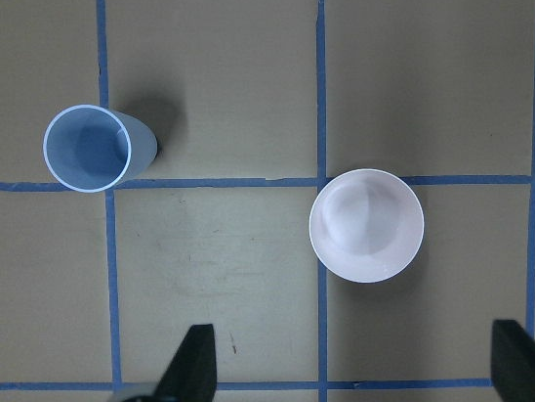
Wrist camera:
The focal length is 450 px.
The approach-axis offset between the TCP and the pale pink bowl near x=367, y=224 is 35 centimetres.
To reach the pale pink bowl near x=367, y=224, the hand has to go right.
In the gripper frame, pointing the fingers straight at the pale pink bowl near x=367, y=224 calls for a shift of 4 centimetres right and 4 centimetres down.
